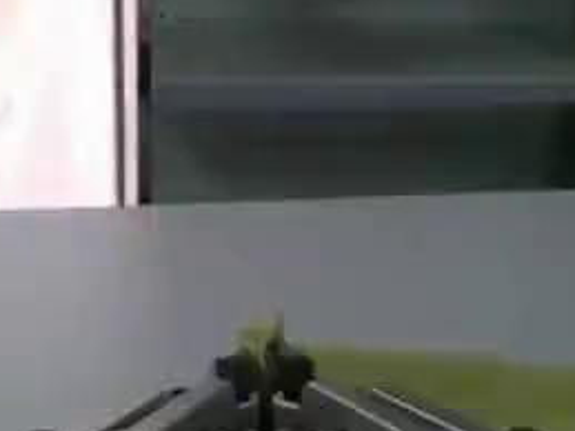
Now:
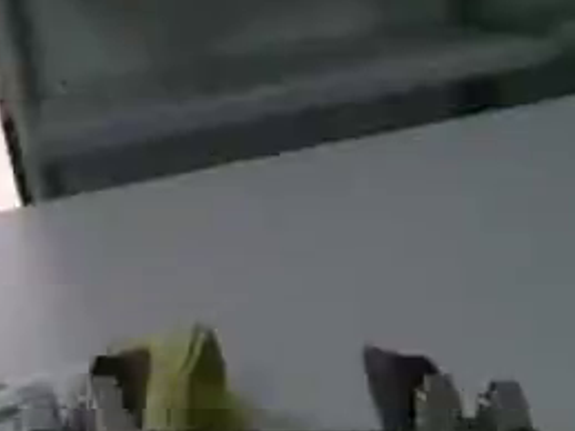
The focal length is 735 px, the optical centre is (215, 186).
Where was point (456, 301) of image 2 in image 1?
out of view
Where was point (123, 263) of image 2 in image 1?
[461, 334]
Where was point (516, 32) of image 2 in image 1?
out of view
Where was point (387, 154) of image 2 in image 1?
out of view
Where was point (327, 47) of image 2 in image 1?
[450, 35]
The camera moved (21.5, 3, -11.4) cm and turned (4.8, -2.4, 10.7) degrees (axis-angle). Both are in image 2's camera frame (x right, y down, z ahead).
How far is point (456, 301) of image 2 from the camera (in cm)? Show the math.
Match in image 1: out of view, so can't triangulate
Estimated depth ≈ 36.4 cm
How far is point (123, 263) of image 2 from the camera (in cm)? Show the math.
Match in image 1: (461, 334)
Lens distortion: small
Without the rotation = (461, 334) rotated by (-4.8, 2.4, -10.7) degrees = (530, 349)
Parallax in x = 530 - 123 = 407 px
Pixels from centre = 530 - 215 = 315 px
Depth = (focal length × move right - pixels from centre × move ahead) / parallax = (735 × 21.5 - 315 × (-11.4)) / 407 = (15802.5 - (-3591)) / 407 = 19393.5 / 407 = 47.6 cm
